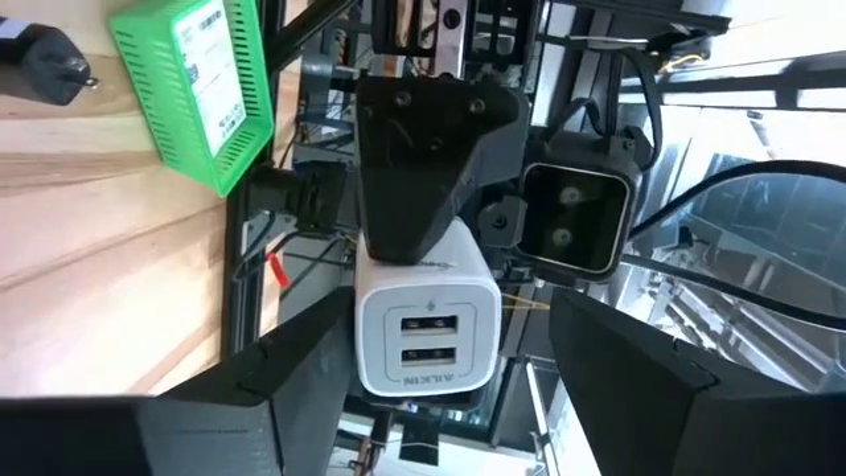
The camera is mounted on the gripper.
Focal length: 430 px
1. If a robot asked for the item further right, in the camera's view, chose wrongly, which did it take, the white charger or the black plug?
A: the white charger B: the black plug
B
2. On which side of the black plug, right or left as the camera sees it, should a brace go so it doesn't tip when the gripper pulls it sideways?
A: left B: right
B
3. If you read the image row by row starting at the bottom edge, which of the white charger or the black plug comes up first?
A: the black plug B: the white charger
B
